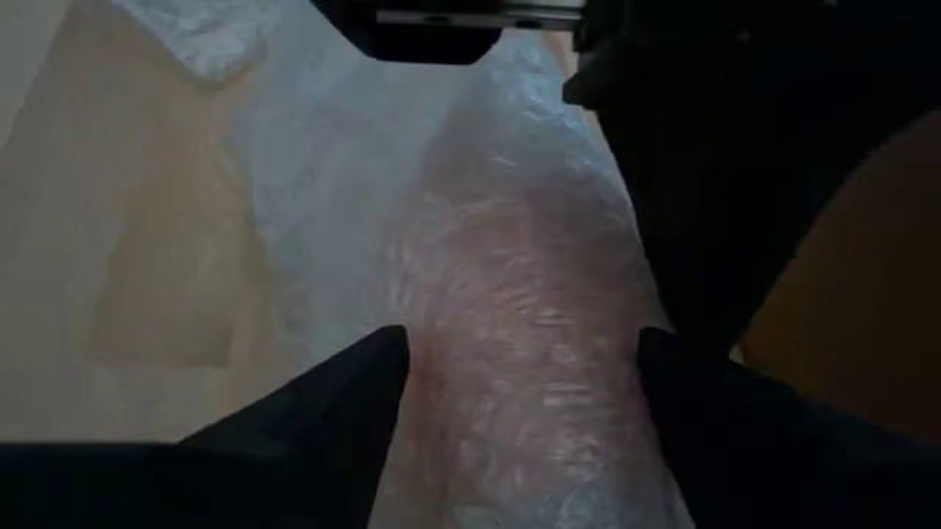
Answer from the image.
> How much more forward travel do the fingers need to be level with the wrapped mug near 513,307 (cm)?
The wrapped mug near 513,307 is 0.9 cm ahead.
